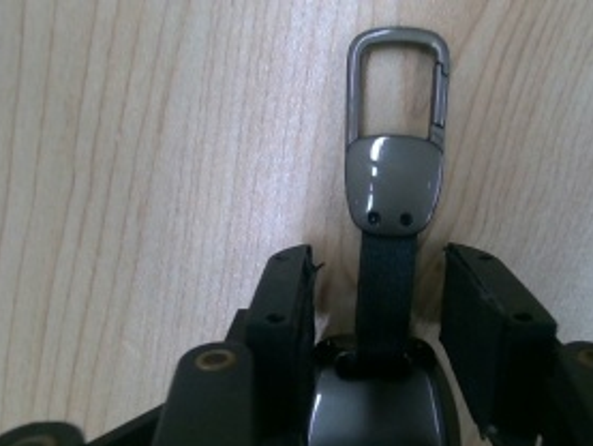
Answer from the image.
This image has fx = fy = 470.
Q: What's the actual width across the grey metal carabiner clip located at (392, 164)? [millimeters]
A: about 21 millimeters
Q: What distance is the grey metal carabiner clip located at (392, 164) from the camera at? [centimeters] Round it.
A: about 8 centimeters
